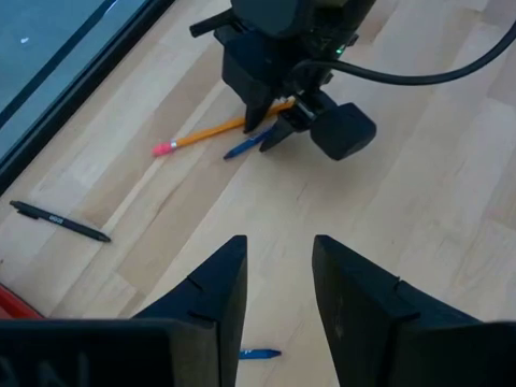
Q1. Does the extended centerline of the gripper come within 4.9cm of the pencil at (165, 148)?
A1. No

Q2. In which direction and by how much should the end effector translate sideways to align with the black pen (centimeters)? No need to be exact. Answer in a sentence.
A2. The left-right offset of the black pen with respect to the end effector is 27cm left.

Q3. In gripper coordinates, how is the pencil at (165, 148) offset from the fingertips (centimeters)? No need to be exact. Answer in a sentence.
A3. The fingertips will meet the pencil at (165, 148) after a gripper-frame move of 11cm left, 3cm down and 31cm forward.

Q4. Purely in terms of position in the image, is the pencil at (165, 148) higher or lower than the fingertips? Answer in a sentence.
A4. The pencil at (165, 148) is higher in the image.

